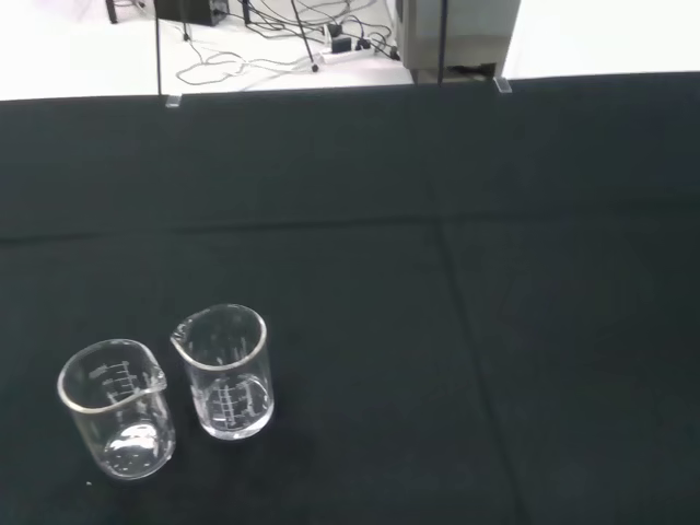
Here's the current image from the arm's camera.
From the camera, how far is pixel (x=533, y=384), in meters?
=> 0.596 m
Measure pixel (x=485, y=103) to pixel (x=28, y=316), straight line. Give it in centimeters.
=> 66.7 cm
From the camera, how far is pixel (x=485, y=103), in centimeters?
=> 98.1 cm
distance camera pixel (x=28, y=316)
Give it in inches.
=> 26.0 in
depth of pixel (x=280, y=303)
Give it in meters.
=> 0.672 m
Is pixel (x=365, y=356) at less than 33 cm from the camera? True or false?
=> false
